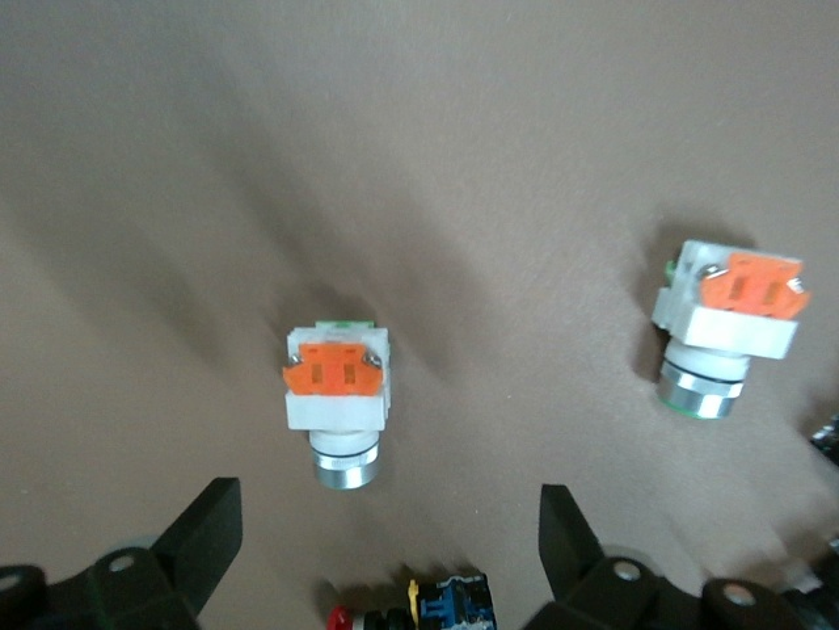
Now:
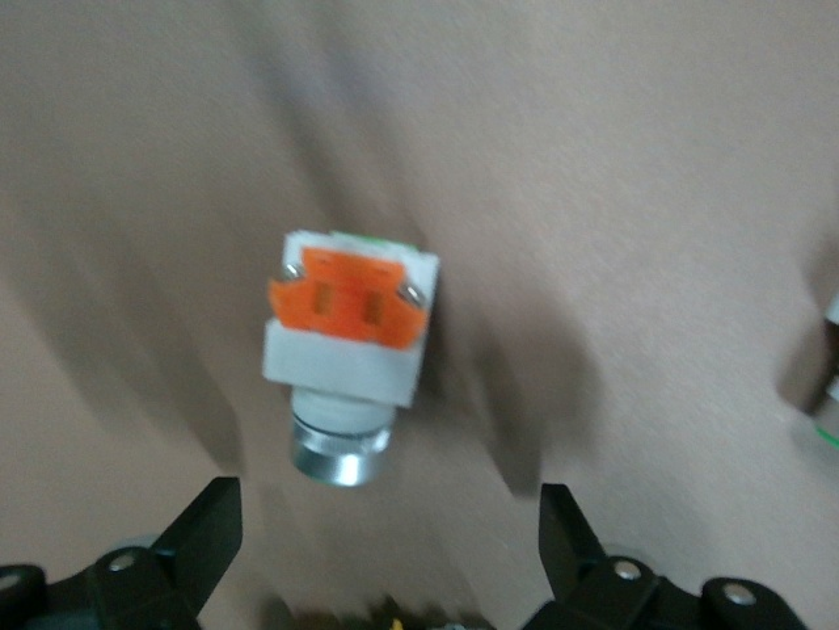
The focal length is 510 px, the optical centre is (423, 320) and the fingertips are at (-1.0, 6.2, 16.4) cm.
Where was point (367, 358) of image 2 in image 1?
[352, 405]
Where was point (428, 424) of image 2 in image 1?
[405, 435]
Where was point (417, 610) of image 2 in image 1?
[426, 571]
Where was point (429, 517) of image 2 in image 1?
[420, 500]
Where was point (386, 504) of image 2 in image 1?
[387, 496]
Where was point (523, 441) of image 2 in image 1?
[473, 433]
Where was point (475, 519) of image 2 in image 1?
[452, 496]
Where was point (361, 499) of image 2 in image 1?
[369, 494]
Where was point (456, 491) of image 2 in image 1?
[435, 477]
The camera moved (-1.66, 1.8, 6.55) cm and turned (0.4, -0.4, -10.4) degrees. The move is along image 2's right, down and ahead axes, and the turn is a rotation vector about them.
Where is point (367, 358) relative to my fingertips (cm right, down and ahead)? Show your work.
Same point in image 1: (352, 405)
Lens distortion: small
With the camera's turn undone = (352, 405) rotated by (-0.4, 0.4, 10.4) degrees = (341, 395)
Disparity in y = 395 - 358 = 37 px
Pixels from centre = 395 - 320 = 75 px
Depth = (focal length · move down - pixels from centre · move ahead) / disparity = (510 · 1.8 - 75 · 6.55) / 37 = (918 - 491.25) / 37 = 426.75 / 37 = 11.5 cm
Right of the camera = (x - centre x) · depth / focal length = (367 - 423) · 11.5 / 510 = -1.3 cm
Down from the camera = (y - centre y) · depth / focal length = (358 - 320) · 11.5 / 510 = 0.9 cm
From the fingertips = (right, down, depth) - fingertips = (-1.3, 0.9, 11.5) - (-1.0, 6.2, 16.4) = (-0.3, -5.3, -4.9) cm
Between the fingers? no
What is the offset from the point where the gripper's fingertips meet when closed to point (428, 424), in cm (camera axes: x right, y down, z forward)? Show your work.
Same point in image 1: (405, 435)
Lens distortion: small
With the camera's turn undone = (405, 435) rotated by (-0.4, 0.4, 10.4) degrees = (388, 434)
Disparity in x = 388 - 428 = -40 px
Pixels from centre = 388 - 423 = -35 px
Depth = (focal length · move right - pixels from centre · move ahead) / disparity = (510 · (-1.66) - (-35) · 6.55) / (-40) = (-846.6 - (-229.25)) / (-40) = -617.35 / (-40) = 15.4 cm
Right of the camera = (x - centre x) · depth / focal length = (428 - 423) · 15.4 / 510 = 0.2 cm
Down from the camera = (y - centre y) · depth / focal length = (424 - 320) · 15.4 / 510 = 3.1 cm
From the fingertips = (right, down, depth) - fingertips = (0.2, 3.1, 15.4) - (-1.0, 6.2, 16.4) = (1.2, -3.1, -1.0) cm
Between the fingers? no
